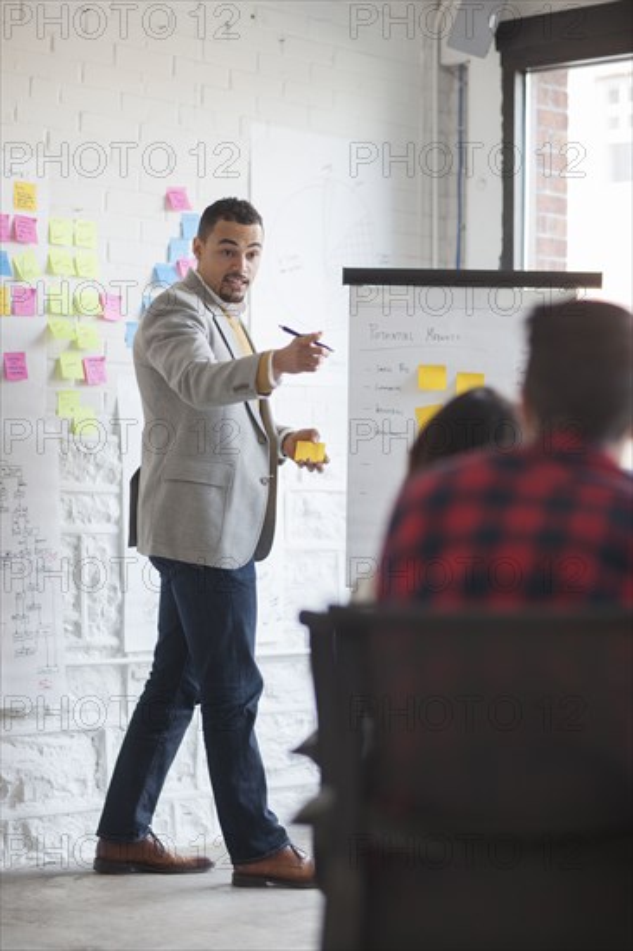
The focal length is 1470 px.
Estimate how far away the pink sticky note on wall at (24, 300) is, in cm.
370.5
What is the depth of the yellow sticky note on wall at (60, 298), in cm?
379.1
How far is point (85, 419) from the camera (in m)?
3.855
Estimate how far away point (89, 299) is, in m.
3.859
